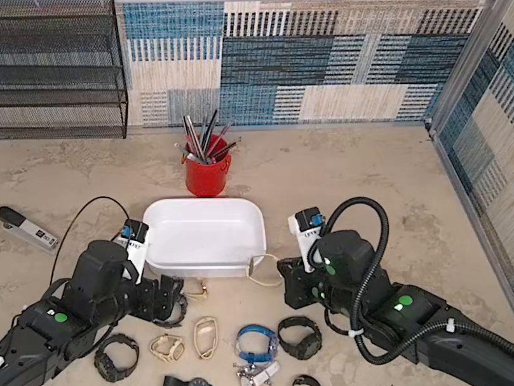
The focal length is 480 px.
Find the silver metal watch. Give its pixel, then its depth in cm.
(251, 378), 82.1 cm
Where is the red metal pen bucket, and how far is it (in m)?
(207, 177), 1.108 m
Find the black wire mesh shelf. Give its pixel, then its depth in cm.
(25, 67), 112.3 cm
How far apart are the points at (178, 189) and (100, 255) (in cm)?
49.5
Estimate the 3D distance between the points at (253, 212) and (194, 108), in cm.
35.2
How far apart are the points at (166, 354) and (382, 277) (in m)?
0.411
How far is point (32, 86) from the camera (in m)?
1.160
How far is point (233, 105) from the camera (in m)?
1.224
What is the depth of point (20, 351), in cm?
54.4
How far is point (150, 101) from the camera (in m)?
1.205
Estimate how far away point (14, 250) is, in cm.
102.0
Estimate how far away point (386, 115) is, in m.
1.257
